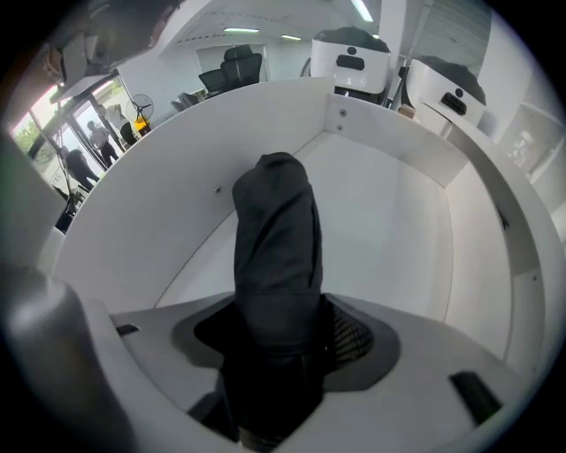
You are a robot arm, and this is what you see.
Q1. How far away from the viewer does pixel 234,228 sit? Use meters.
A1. approx. 0.145 meters

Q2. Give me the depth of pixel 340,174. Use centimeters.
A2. approx. 17.6 centimeters

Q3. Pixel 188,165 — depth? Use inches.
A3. approx. 3.5 inches

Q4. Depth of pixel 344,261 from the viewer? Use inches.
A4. approx. 4.7 inches

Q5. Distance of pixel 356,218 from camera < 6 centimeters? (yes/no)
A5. no

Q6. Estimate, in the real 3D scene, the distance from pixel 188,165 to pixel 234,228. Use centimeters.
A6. approx. 7.9 centimeters

